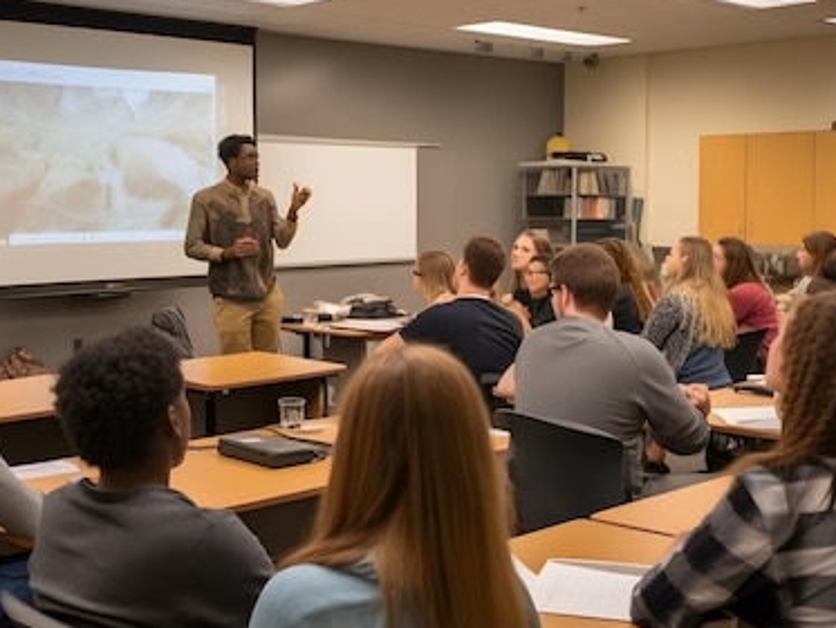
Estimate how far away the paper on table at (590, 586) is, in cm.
229.7
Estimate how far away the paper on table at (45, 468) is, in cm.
343.9
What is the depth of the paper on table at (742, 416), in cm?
410.5
